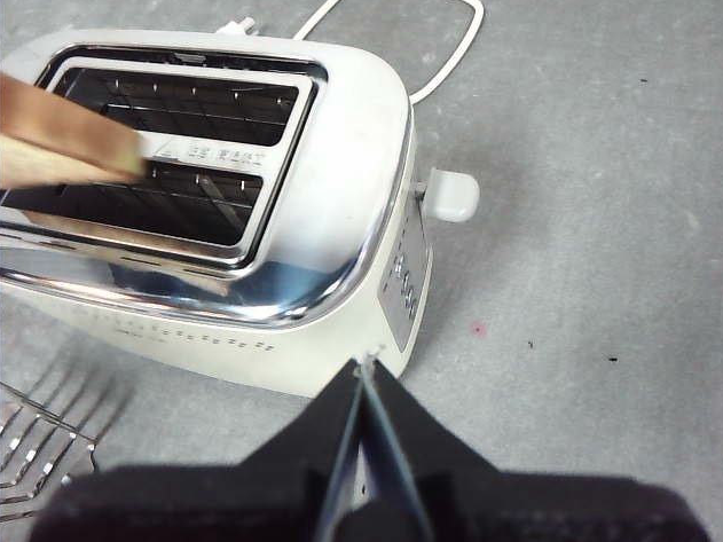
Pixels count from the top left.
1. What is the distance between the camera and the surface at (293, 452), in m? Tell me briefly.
It's about 0.084 m away.
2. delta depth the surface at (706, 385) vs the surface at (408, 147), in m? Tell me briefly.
Depth difference is 0.092 m.
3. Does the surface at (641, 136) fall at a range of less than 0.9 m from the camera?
Yep.
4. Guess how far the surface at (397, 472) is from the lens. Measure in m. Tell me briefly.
Depth: 0.085 m.
